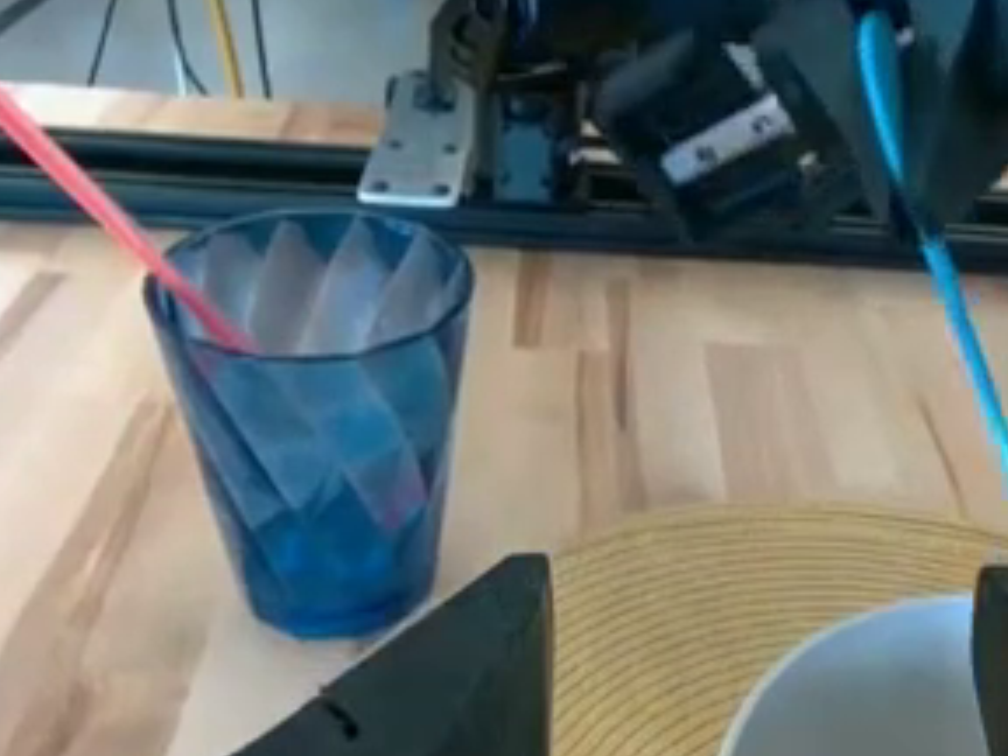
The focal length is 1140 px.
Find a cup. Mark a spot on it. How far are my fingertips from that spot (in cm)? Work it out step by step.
Where the fingertips would meet: at (780, 611), depth ≈ 11.0 cm
Cup: at (323, 439), depth ≈ 30.7 cm
Forward = object depth - fingertip depth = 30.7 - 11.0 = 19.7 cm
Right of the fingertips ≈ -10.5 cm
Down from the fingertips ≈ -1.2 cm
Straight-line distance = √(forward² + right² + down²) = √(19.7² + (-10.5)² + (-1.2)²) = 22.4 cm
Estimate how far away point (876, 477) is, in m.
0.459
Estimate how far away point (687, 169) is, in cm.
33.8
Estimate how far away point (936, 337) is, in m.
0.555
